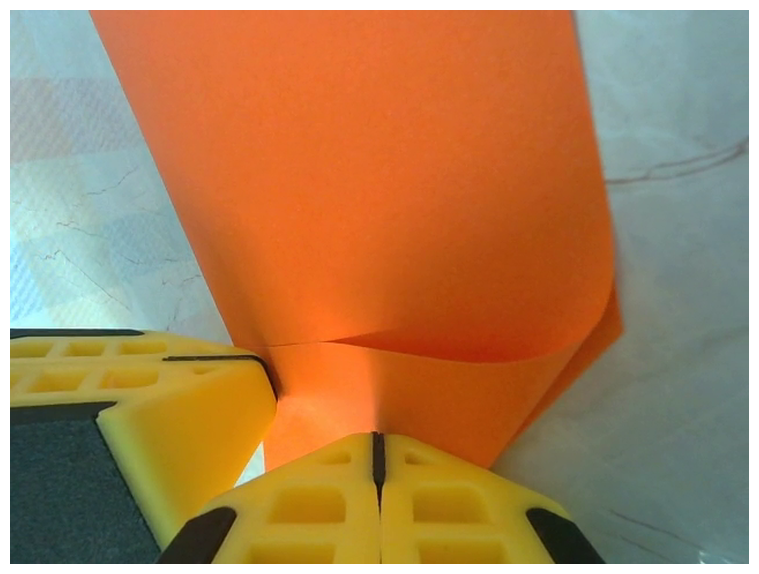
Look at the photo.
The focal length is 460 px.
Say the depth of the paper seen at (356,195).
The camera is 74 mm from the paper seen at (356,195).

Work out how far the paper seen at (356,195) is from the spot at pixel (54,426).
I'd say 62 mm.

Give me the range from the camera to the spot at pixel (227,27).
79 mm, roughly.

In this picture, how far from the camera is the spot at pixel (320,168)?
Depth: 77 mm.

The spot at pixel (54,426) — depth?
It's roughly 73 mm from the lens.

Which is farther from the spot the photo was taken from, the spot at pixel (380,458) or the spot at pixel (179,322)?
The spot at pixel (179,322) is further.

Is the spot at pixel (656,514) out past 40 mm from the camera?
yep

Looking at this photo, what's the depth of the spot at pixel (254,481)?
Close to 71 mm.

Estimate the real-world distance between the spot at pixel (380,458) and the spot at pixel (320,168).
51 mm or so.

